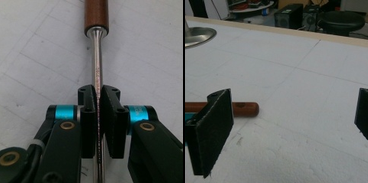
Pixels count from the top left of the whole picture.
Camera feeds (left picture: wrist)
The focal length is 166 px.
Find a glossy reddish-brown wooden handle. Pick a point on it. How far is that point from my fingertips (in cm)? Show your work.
Where the fingertips would meet: at (96, 100), depth ≈ 11.2 cm
Glossy reddish-brown wooden handle: at (96, 17), depth ≈ 9.7 cm
Forward = object depth − fingertip depth = 9.7 − 11.2 = -1.5 cm
Right of the fingertips ≈ -0.2 cm
Down from the fingertips ≈ -5.0 cm
Distance = √(forward² + right² + down²) = √((-1.5)² + (-0.2)² + (-5.0)²) = 5.2 cm
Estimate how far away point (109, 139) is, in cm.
8.0
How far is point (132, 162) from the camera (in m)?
0.073
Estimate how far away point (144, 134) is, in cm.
6.4
